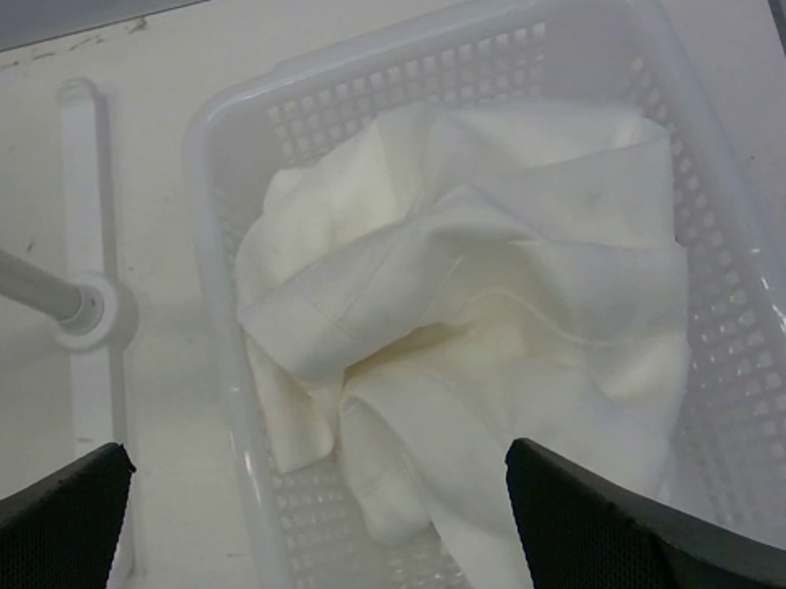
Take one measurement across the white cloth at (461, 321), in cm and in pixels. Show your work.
Real span ≈ 22.1 cm
Edges: (456, 112), (468, 583)
Apparent span = √((468 - 456)² + (583 - 112)²) = 471 px
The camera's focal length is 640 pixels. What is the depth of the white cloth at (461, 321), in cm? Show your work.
Distance = focal length × real span / apparent span = 640 × 22.1 / 471 = 30.0 cm
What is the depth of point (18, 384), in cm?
46.1
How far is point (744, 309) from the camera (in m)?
0.299
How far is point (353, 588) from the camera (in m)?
0.358
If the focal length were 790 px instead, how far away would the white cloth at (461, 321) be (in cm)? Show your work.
Distance = focal length × real span / apparent span = 790 × 22.1 / 471 = 37.1 cm
